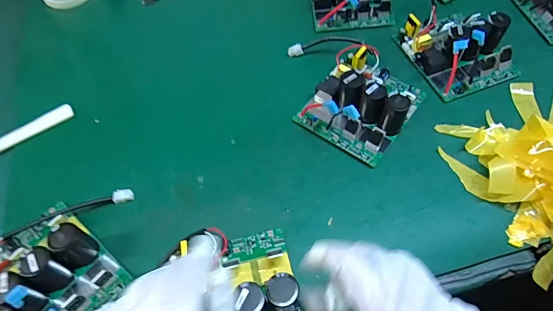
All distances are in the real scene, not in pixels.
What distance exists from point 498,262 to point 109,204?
0.43 metres

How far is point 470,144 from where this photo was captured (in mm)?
460

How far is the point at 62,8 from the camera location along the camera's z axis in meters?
0.64

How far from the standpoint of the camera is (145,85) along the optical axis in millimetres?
553

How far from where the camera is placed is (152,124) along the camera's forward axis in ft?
1.69

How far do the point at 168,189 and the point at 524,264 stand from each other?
39.7cm

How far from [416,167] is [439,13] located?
0.938ft

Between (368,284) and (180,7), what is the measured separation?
55.3 cm

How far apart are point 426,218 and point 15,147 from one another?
0.52 m

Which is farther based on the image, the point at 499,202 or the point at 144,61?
the point at 144,61

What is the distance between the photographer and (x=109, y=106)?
1.745 ft

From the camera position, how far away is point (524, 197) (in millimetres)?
415

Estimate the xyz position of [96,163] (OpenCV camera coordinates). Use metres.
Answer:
(-0.227, 0.010, 0.486)

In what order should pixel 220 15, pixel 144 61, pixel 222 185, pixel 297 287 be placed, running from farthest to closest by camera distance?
pixel 220 15
pixel 144 61
pixel 222 185
pixel 297 287

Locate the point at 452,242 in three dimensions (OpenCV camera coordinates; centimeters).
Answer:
(18.8, 9.2, 41.0)

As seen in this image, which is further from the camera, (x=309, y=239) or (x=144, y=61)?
(x=144, y=61)

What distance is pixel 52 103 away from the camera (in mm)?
544

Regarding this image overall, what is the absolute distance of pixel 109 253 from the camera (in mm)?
423

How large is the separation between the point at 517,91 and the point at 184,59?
472 millimetres

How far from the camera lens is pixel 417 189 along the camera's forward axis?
450mm

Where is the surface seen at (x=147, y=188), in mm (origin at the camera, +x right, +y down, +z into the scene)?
(-154, 39, 462)

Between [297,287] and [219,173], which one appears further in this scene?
[219,173]

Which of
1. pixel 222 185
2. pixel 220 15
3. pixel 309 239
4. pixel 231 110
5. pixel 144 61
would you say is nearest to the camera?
pixel 309 239
